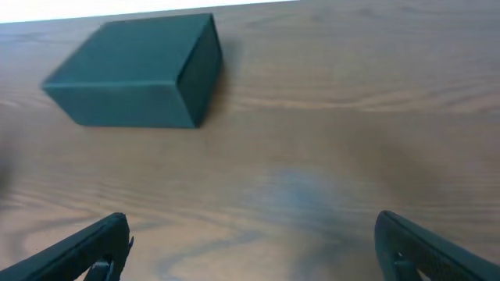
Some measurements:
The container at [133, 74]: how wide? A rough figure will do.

~24 cm

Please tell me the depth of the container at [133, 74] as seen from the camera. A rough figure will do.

~31 cm

